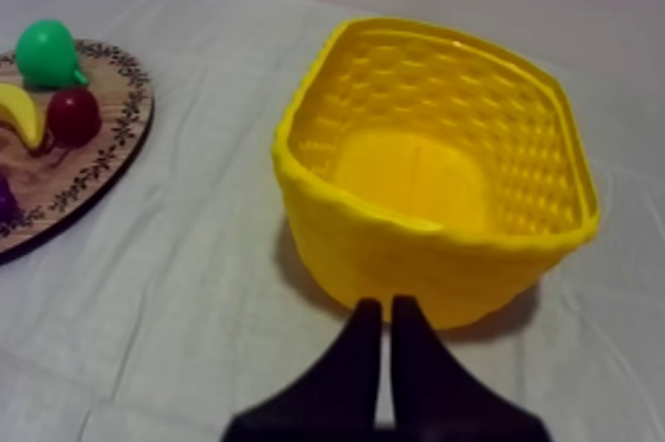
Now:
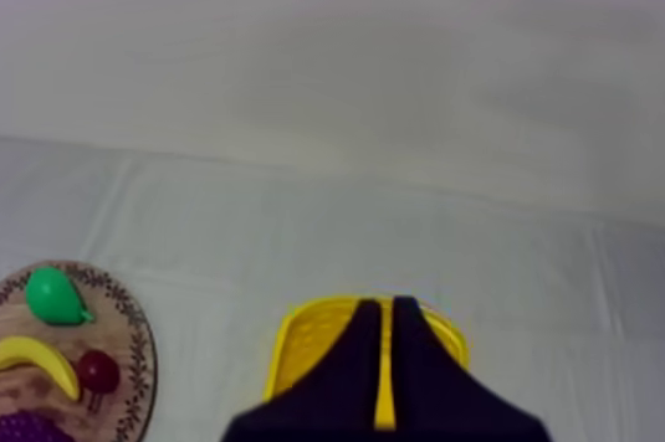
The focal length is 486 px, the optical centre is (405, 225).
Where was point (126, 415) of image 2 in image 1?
[93, 164]
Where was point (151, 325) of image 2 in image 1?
[156, 88]
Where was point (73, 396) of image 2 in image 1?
[33, 142]
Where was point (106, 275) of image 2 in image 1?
[115, 48]
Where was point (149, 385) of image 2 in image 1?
[136, 134]
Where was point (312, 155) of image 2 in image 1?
out of view
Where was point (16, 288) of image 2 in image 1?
[6, 63]
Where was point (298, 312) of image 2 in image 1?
[362, 18]
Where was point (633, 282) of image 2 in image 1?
out of view
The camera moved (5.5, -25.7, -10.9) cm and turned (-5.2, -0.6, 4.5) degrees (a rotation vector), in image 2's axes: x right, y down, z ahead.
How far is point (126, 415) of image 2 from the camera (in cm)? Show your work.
Same point in image 1: (93, 164)
Lens distortion: too large to triangulate
Depth ≈ 42.0 cm
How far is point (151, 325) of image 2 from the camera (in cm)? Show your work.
Same point in image 1: (156, 88)
Lens distortion: too large to triangulate
Depth ≈ 49.3 cm
